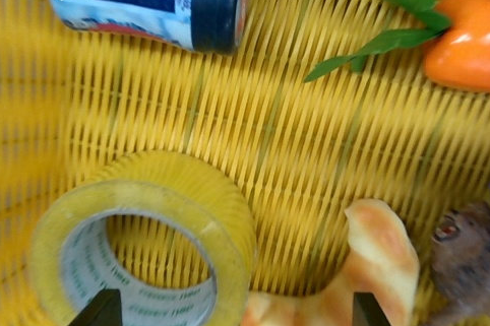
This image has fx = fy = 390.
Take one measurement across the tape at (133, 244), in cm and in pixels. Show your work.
True span ≈ 10.5 cm
Opposite edges: (60, 197), (242, 314)
Span in the image = sqrt((242 - 60)^2 + (314 - 197)^2) = 216 px
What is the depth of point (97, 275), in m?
0.227
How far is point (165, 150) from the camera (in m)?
0.227
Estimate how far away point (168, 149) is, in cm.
22.7
